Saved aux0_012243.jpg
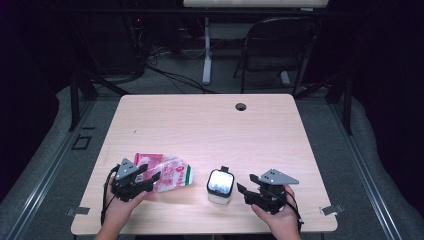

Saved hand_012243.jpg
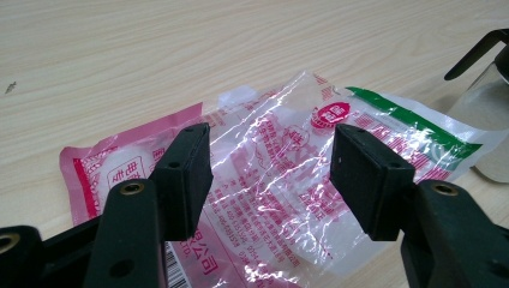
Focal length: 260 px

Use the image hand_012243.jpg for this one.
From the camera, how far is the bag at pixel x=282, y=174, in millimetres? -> It's roughly 160 millimeters from the lens.
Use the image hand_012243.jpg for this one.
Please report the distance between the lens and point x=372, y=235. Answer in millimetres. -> Approximately 81 millimeters.
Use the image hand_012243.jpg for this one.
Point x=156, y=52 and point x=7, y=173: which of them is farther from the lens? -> Point x=156, y=52 lies farther out.
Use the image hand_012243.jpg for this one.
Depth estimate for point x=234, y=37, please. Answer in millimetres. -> 302 millimeters.
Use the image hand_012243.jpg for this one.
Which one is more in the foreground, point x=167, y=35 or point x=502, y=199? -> Should be point x=502, y=199.
